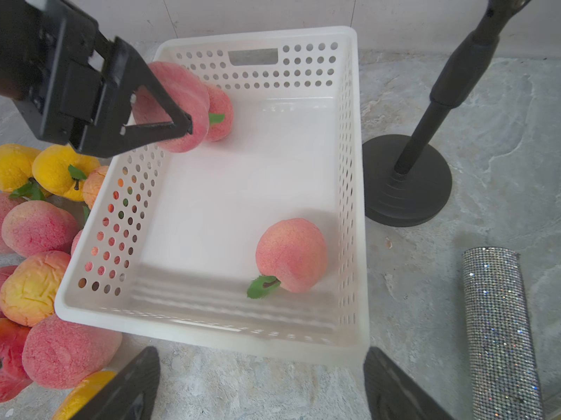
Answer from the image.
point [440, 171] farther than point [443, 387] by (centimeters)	7.3
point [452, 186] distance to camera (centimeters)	29.8
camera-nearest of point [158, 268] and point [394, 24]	point [158, 268]
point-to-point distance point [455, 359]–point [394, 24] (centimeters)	42.9
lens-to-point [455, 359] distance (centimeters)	22.5
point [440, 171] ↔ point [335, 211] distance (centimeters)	12.4
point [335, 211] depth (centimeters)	29.1
